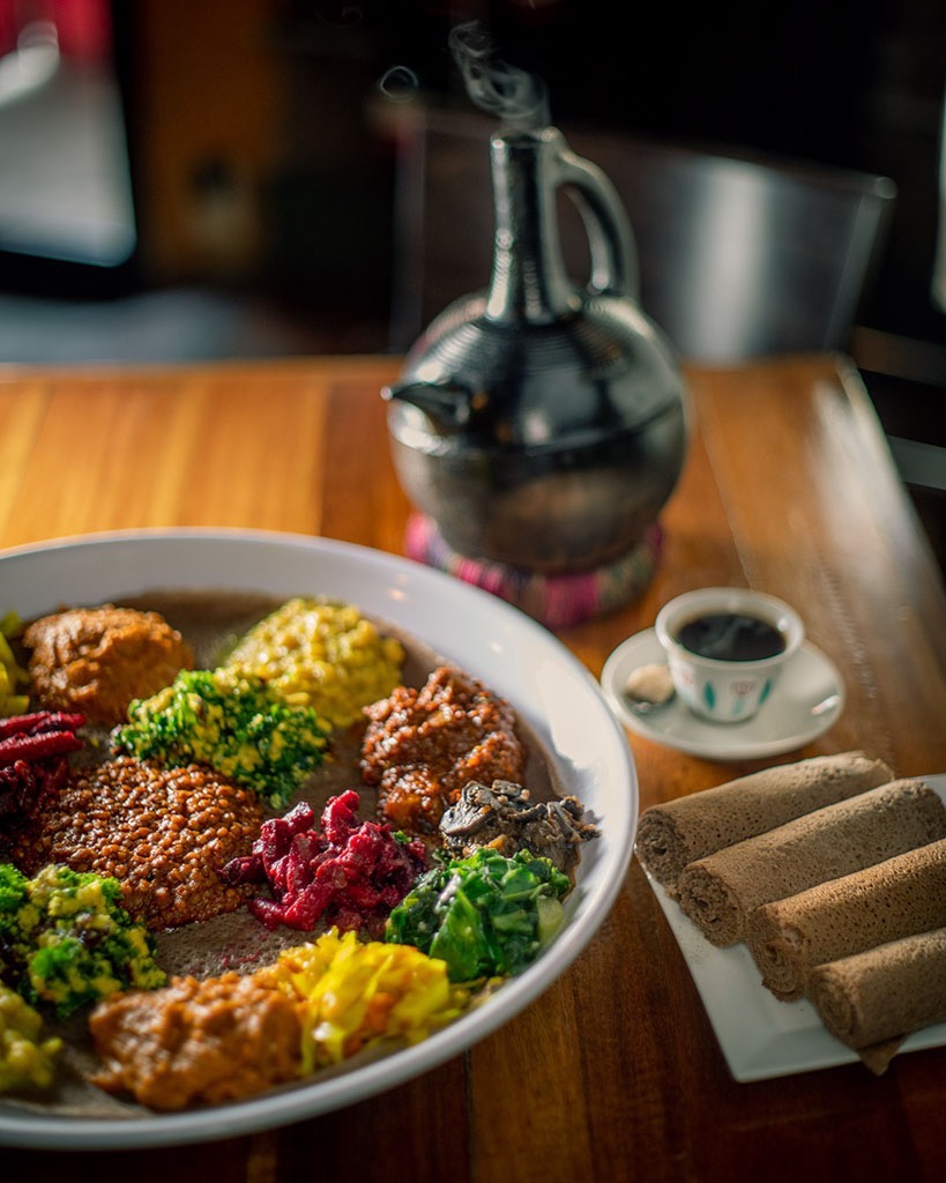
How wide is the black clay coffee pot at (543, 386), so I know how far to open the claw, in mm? Just about 146 mm.
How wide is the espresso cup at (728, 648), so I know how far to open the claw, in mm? Just about 67 mm.
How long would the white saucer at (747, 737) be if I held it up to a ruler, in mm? Looks like 113 mm.
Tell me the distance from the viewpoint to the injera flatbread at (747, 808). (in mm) Around 761 mm.
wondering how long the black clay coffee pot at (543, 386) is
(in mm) 218 mm.
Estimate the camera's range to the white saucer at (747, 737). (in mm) The camera is 843 mm from the white saucer at (747, 737).
